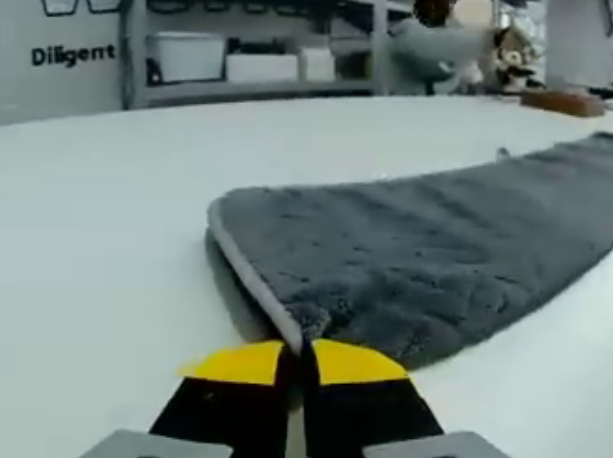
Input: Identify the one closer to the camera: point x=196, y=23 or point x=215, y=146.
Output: point x=215, y=146
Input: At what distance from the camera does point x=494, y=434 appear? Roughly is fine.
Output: about 106 mm
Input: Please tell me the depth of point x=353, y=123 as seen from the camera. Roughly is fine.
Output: about 626 mm
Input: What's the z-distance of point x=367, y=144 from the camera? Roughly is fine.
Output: about 488 mm
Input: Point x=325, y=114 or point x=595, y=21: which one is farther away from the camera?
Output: point x=595, y=21
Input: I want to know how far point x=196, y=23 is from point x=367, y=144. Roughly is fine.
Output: about 2236 mm
